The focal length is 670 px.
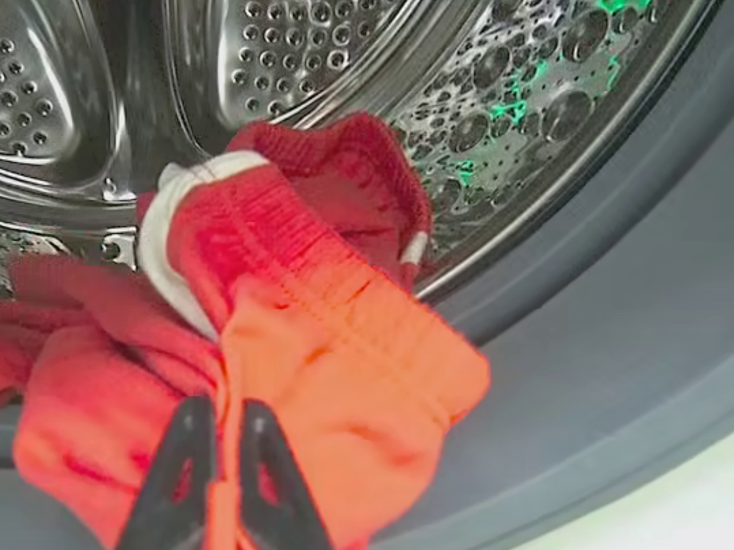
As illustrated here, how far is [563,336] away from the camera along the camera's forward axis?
0.15 m

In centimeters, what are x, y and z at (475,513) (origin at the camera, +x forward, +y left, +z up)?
(14.6, -2.3, -5.1)

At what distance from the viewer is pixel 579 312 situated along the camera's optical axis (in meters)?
0.15

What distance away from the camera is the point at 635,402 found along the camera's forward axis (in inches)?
5.59

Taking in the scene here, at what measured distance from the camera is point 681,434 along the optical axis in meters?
0.14

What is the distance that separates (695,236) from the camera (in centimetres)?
14.1

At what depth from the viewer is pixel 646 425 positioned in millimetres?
139

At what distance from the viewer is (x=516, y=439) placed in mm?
151

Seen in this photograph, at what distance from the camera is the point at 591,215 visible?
0.16 meters

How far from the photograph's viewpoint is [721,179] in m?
0.14
